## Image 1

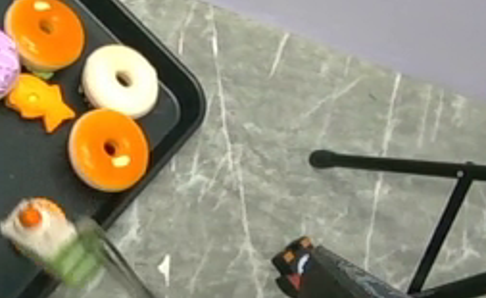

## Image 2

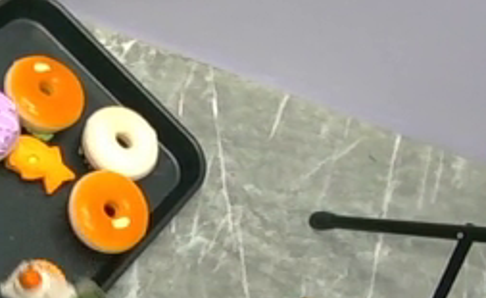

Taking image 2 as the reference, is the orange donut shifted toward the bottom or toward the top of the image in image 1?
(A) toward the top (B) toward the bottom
(A)
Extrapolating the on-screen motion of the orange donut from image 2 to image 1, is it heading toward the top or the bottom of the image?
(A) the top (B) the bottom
(A)
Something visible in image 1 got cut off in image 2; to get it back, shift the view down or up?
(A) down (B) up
(A)
